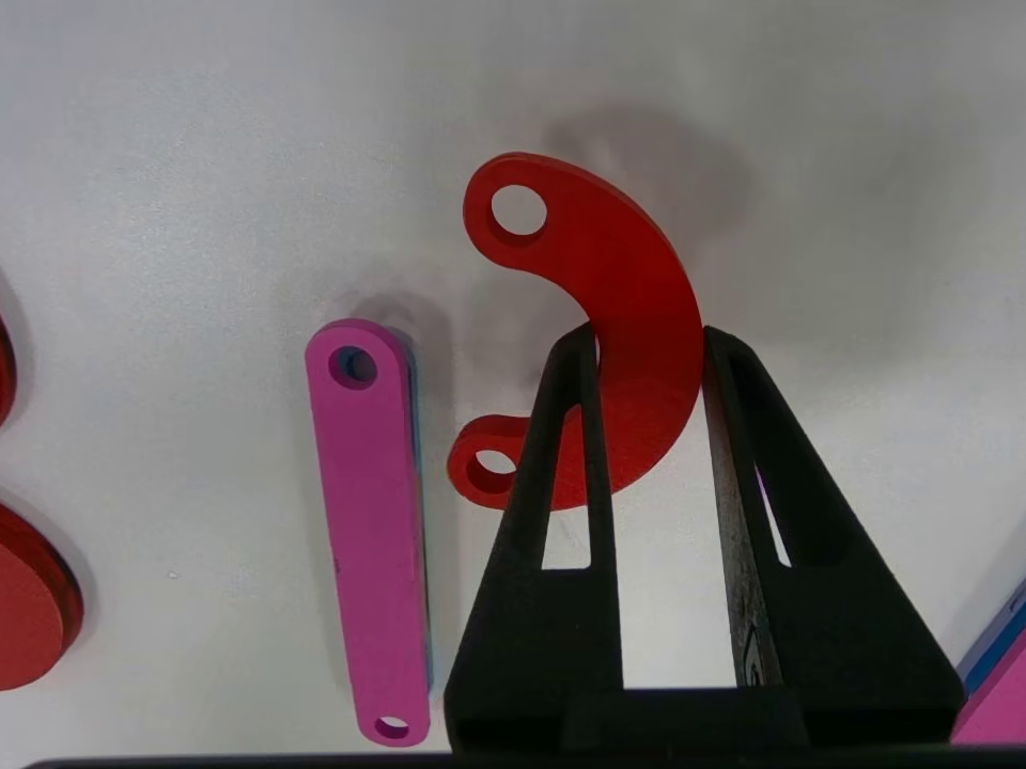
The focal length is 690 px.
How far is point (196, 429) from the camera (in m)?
0.159
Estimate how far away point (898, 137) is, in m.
0.125
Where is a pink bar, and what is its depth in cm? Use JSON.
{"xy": [369, 524], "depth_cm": 15.7}
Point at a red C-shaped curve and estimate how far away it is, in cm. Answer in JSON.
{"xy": [610, 310], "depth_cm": 12.1}
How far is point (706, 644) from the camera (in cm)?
18.5
